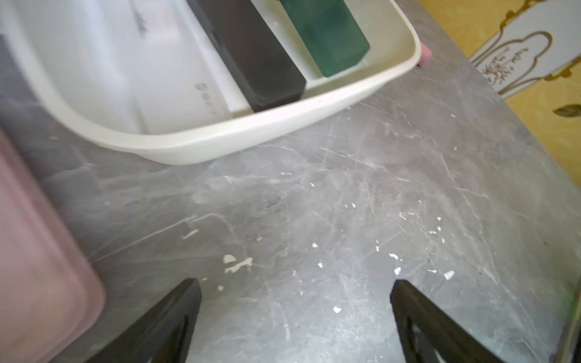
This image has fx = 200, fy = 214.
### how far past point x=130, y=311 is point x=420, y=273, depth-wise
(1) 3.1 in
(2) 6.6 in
1

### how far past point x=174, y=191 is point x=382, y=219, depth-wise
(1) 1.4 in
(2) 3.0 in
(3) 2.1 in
3

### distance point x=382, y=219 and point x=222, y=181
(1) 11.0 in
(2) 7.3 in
2

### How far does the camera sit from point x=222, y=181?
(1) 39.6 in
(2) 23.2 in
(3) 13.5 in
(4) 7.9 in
4

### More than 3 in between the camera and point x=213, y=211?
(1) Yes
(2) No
1

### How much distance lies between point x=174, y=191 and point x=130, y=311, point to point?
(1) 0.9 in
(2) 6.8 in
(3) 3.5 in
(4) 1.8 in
3

